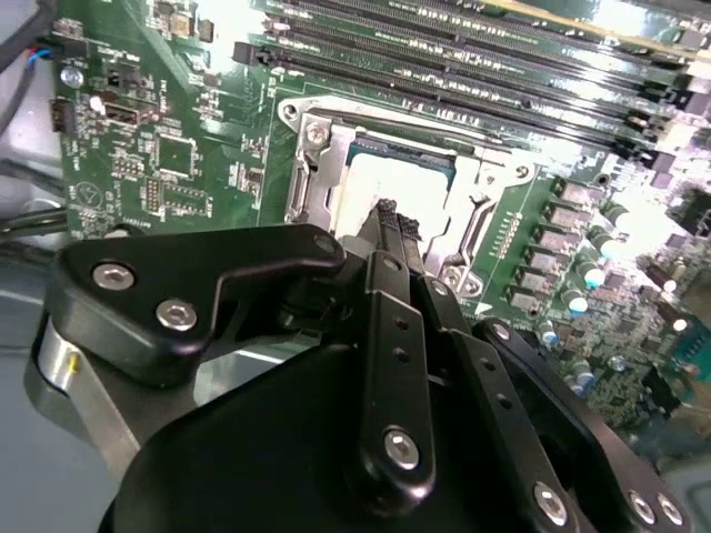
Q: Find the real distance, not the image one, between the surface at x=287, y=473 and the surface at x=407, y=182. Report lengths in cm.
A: around 13.1 centimeters
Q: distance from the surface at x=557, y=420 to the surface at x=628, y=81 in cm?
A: around 12.5 centimeters
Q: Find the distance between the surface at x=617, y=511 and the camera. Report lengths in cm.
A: around 7.5 centimeters
